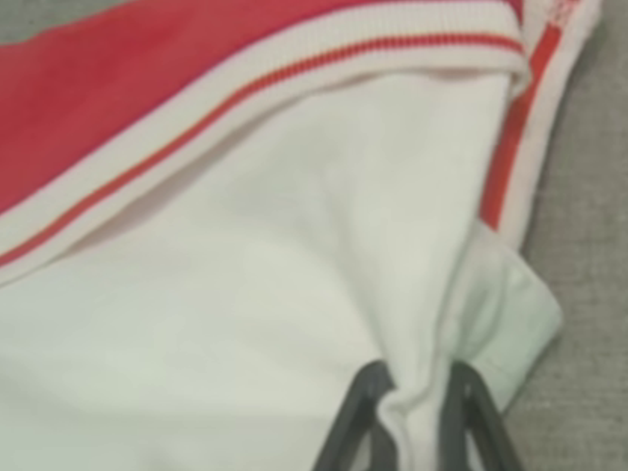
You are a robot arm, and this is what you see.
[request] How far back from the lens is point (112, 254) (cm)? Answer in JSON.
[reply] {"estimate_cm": 13.4}
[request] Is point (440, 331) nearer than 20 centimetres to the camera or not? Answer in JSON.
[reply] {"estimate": true}
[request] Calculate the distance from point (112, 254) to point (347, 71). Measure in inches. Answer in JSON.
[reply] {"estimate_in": 2.0}
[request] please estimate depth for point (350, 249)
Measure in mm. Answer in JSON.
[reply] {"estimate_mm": 114}
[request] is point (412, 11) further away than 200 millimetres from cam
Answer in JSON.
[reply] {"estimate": false}
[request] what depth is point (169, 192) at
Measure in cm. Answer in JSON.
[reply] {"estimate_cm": 13.6}
